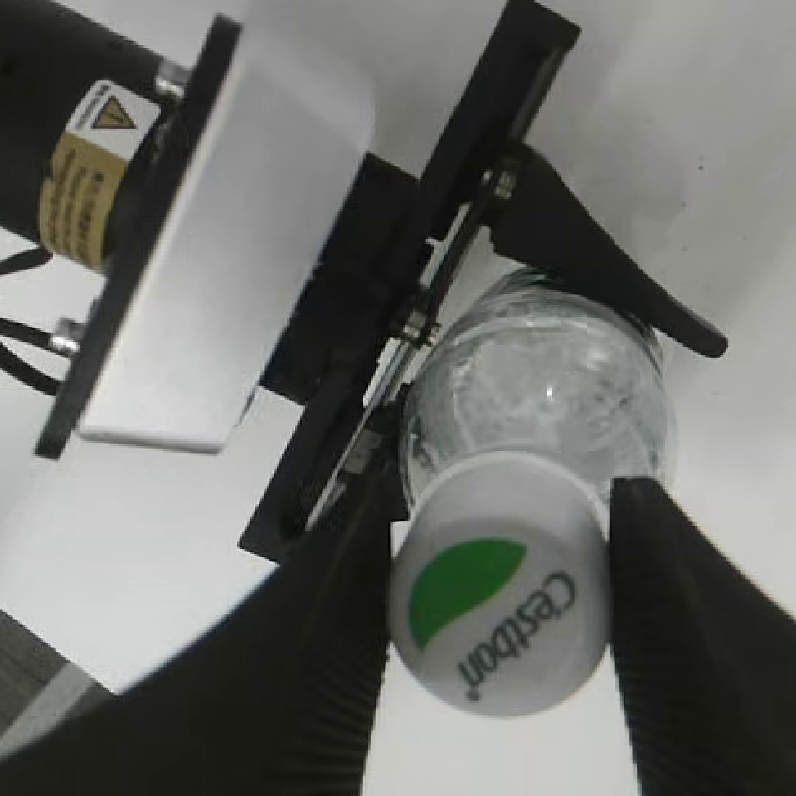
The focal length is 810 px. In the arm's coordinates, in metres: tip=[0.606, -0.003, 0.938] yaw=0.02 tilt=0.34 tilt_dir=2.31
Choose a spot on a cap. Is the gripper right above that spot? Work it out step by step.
Cap: pixel (499, 606)
Spot straight below the gripper: (504, 540)
Gap right in the picture ≈ 0.005 m
Gap up in the picture ≈ 0.004 m
Picture right, in the arm's axes = (cos(yaw), sin(yaw)) = (cos(0.02), sin(0.02)) = (1.000, 0.020)
Picture up, in the arm's axes = (-sin(yaw), cos(yaw)) = (-0.020, 1.000)
Move = gap right * picture right + gap up * picture up = 0.005 * (1.000, 0.020) + 0.004 * (-0.020, 1.000) = (0.005, 0.004) m
Target = tip + move = (0.606, -0.003) + (0.005, 0.004) = (0.611, 0.001) m
Distance to move = sqrt(0.005^2 + 0.004^2) = 0.006 m
Lined up (within 0.02 m)? 0.006 < 0.02, so yes
